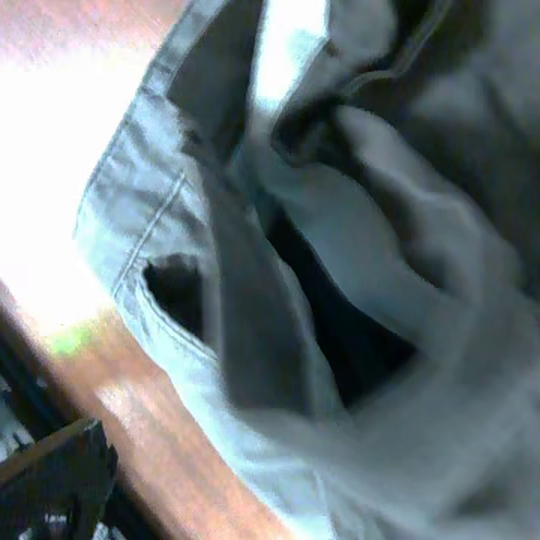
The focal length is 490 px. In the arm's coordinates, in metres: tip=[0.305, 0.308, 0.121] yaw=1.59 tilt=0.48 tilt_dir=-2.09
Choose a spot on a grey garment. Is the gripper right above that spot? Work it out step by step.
Grey garment: pixel (461, 173)
Where the gripper would land: (458, 299)
Offset right in the picture ≈ -0.001 m
Offset up in the picture ≈ 0.053 m
Picture right, in the arm's axes = (cos(yaw), sin(yaw)) = (cos(1.59), sin(1.59)) = (-0.019, 1.000)
Picture up, in the arm's axes = (-sin(yaw), cos(yaw)) = (-1.000, -0.019)
Move = offset right · picture right + offset up · picture up = -0.001 · (-0.019, 1.000) + 0.053 · (-1.000, -0.019) = (-0.053, -0.002) m
Target = tip + move = (0.305, 0.308) + (-0.053, -0.002) = (0.252, 0.306) m
Distance to move = √((-0.053)² + (-0.002)²) = 0.053 m
Lined up (within 0.02 m)? 0.053 ≥ 0.02, so no
